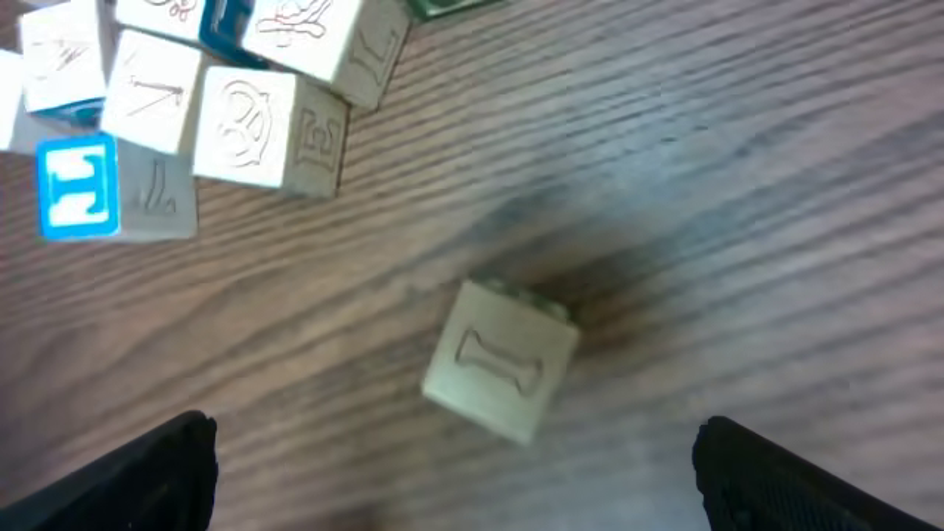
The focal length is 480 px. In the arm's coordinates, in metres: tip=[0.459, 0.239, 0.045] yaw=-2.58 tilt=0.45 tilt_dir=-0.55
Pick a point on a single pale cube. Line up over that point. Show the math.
Single pale cube: at (502, 362)
Going straight down, the gripper lands at: (484, 408)
Error right in the image ≈ 0.004 m
Error up in the image ≈ 0.010 m
Image right, in the arm's axes = (cos(yaw), sin(yaw)) = (cos(-2.58), sin(-2.58)) = (-0.846, -0.533)
Image up, in the arm's axes = (-sin(yaw), cos(yaw)) = (0.533, -0.846)
Move = error right × image right + error up × image up = 0.004 × (-0.846, -0.533) + 0.010 × (0.533, -0.846) = (0.002, -0.011) m
New position = tip + move = (0.459, 0.239) + (0.002, -0.011) = (0.461, 0.228) m
Distance to move = √(0.002² + (-0.011)²) = 0.011 m
Lined up before the move (within 0.02 m)? 0.011 < 0.02, so yes
